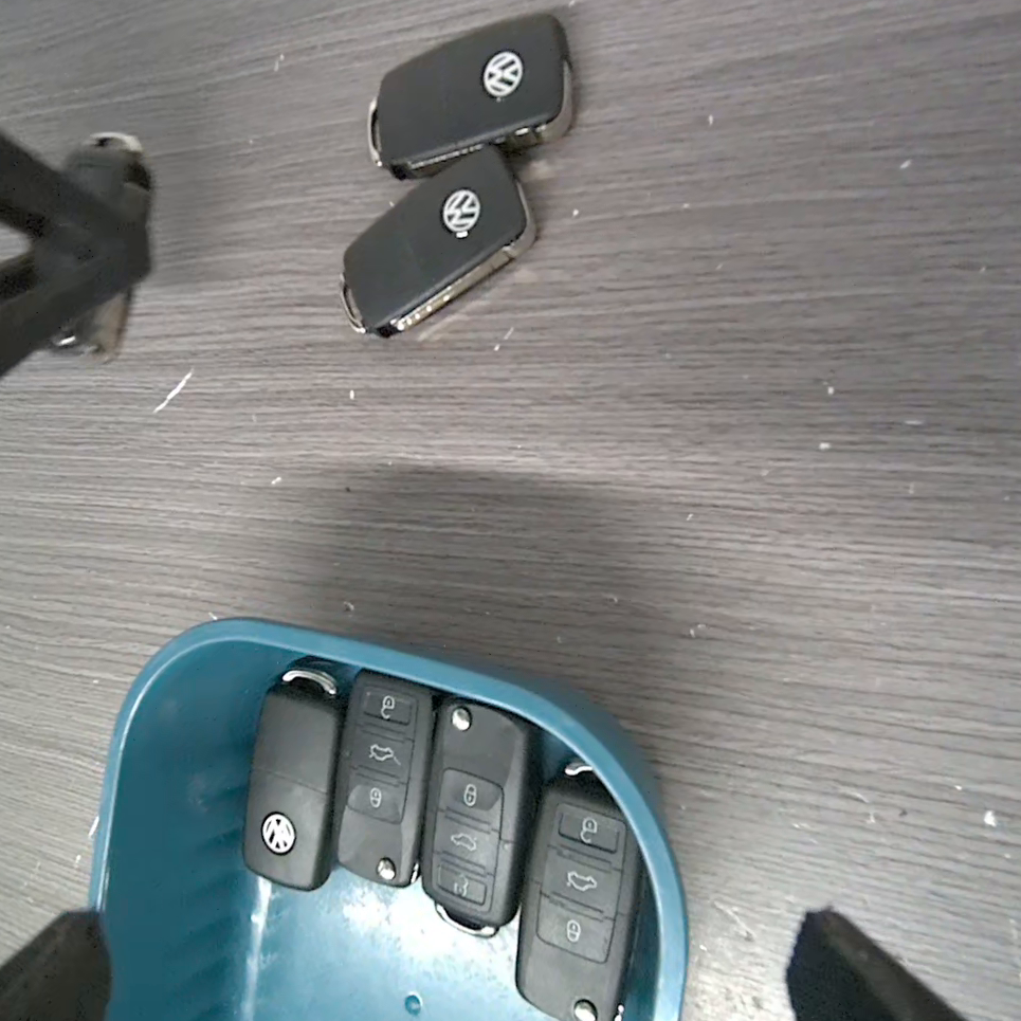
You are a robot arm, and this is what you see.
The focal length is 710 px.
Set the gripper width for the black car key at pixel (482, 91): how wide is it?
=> Approximately 0.035m.
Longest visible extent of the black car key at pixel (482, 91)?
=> 0.068m.
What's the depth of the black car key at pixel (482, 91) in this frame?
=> It's about 0.223m away.
